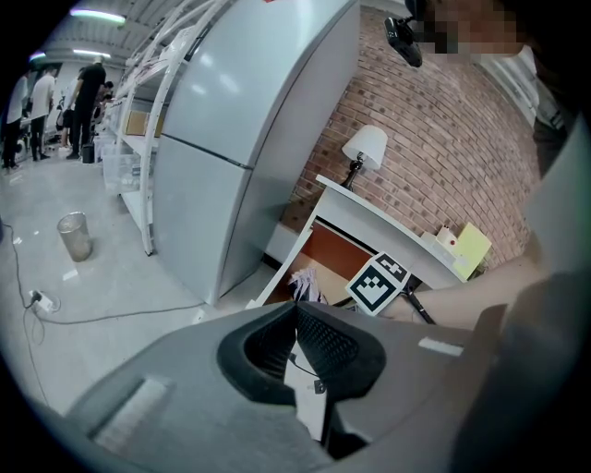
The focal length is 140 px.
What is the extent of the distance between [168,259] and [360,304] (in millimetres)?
851

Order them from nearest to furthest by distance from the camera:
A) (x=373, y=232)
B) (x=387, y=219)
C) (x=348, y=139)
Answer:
(x=387, y=219), (x=373, y=232), (x=348, y=139)

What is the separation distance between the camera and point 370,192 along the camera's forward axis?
0.753 meters

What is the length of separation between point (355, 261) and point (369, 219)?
140 millimetres

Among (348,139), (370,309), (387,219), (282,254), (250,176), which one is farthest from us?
(282,254)

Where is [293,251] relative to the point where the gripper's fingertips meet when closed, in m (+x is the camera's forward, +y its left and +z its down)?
(0.205, 0.013, -0.017)

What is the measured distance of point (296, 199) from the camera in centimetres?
90.0

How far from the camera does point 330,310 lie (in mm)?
92

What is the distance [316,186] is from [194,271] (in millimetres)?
798

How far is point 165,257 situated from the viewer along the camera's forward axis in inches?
23.01

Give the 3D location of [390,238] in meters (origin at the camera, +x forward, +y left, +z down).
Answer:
(0.311, -0.238, 0.007)

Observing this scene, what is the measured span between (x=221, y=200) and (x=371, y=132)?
2.322 ft

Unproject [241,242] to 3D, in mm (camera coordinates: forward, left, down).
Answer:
(540, 216, 27)

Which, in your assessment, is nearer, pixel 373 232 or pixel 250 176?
pixel 373 232

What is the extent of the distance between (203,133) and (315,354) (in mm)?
518

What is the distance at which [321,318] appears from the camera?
0.081 m

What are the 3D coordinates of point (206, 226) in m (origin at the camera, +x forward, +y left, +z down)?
(0.405, 0.286, -0.029)

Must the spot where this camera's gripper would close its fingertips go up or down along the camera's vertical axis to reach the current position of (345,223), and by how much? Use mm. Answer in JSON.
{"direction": "up", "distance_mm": 86}

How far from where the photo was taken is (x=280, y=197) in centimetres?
69.3

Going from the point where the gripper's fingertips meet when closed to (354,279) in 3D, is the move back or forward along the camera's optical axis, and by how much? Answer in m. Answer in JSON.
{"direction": "forward", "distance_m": 0.096}

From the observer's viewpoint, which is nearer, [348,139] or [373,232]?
[373,232]

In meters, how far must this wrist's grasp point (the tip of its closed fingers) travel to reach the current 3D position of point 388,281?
0.139

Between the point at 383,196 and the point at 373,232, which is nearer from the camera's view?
the point at 373,232

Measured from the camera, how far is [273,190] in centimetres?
56.6

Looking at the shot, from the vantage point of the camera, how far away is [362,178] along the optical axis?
0.744m

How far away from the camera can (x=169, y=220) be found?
46.8cm

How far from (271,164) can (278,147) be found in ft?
0.200
